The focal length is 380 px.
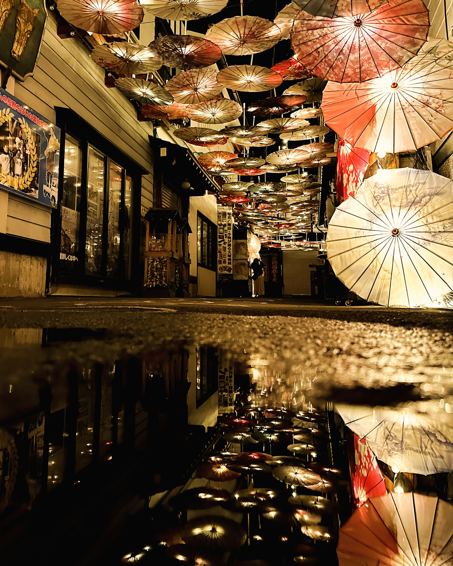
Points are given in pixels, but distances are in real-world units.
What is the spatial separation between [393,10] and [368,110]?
837 millimetres

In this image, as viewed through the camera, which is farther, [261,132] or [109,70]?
[261,132]

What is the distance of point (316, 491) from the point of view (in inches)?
15.0

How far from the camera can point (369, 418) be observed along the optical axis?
0.62 m

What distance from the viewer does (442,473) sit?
0.43 meters

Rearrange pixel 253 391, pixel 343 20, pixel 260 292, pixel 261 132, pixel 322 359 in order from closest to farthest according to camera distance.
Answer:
pixel 253 391
pixel 322 359
pixel 343 20
pixel 261 132
pixel 260 292

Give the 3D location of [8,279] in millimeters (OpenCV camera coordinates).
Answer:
(-2572, -36, 4445)

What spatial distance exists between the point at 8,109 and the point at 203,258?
29.3 ft

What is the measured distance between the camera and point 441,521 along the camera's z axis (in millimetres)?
323

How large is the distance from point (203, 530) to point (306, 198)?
1221cm

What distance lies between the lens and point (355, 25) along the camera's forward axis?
11.9 feet

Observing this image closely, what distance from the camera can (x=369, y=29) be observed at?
141 inches

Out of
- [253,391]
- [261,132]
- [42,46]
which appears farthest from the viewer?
[261,132]

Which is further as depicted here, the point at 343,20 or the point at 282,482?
the point at 343,20

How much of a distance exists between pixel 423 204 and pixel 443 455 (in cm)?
292

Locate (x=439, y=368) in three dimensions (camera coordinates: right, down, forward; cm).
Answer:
(61, 25, 109)

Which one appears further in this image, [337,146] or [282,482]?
[337,146]

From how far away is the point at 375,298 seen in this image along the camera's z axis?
3164 mm

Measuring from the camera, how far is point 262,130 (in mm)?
6430

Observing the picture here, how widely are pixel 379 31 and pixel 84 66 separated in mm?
4651

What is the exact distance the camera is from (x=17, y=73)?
14.5 ft

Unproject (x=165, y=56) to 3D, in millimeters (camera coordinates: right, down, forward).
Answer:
(-729, -2713, 4516)

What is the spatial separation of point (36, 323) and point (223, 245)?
1131cm
